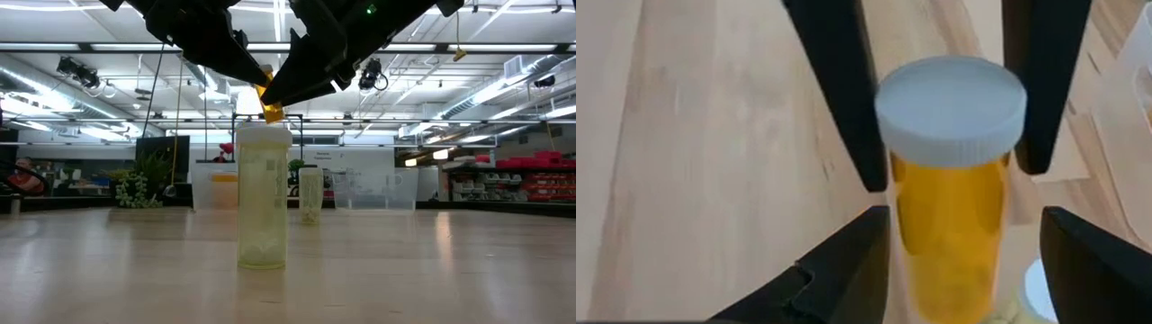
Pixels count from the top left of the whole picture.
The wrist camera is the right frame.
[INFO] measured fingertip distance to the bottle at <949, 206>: 31 mm
